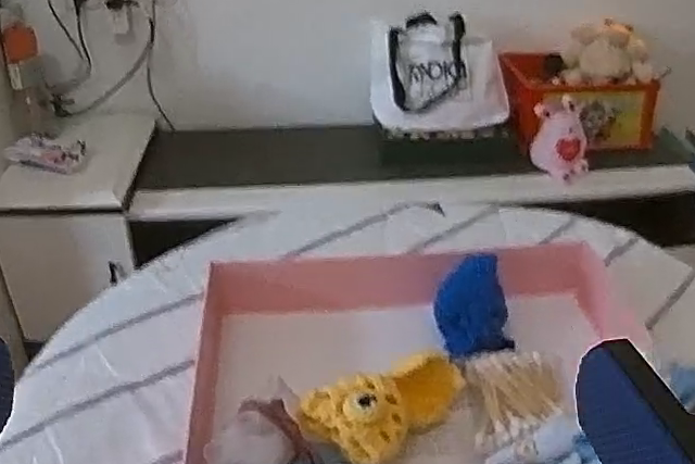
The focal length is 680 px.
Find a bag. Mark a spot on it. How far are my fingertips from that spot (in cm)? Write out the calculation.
Where the fingertips would meet: at (295, 326), depth: about 13.1 cm
Bag: at (437, 76), depth: about 150.9 cm
Forward = object depth - fingertip depth = 150.9 - 13.1 = 137.8 cm
Right of the fingertips: about 31.6 cm
Down from the fingertips: about -19.6 cm
Distance = sqrt(forward^2 + right^2 + down^2) = sqrt(137.8^2 + 31.6^2 + (-19.6)^2) = 142.7 cm
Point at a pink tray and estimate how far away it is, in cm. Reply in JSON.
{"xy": [262, 306], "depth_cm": 54.9}
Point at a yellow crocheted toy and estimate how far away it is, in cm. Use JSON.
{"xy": [364, 414], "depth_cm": 38.4}
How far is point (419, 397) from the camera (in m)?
0.414
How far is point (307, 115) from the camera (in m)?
1.705
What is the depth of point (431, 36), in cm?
149.6
